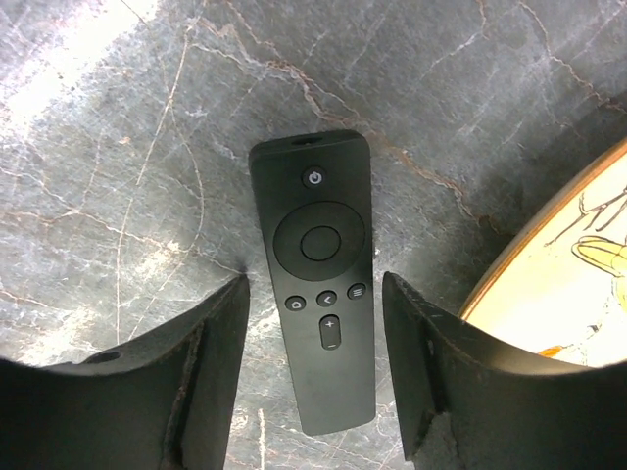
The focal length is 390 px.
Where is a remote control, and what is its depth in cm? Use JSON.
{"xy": [312, 176], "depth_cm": 11.9}
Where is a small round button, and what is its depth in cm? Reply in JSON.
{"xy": [327, 298], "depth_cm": 14.4}
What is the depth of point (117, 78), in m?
0.108
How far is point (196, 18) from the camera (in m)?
0.104
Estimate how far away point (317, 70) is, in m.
0.117
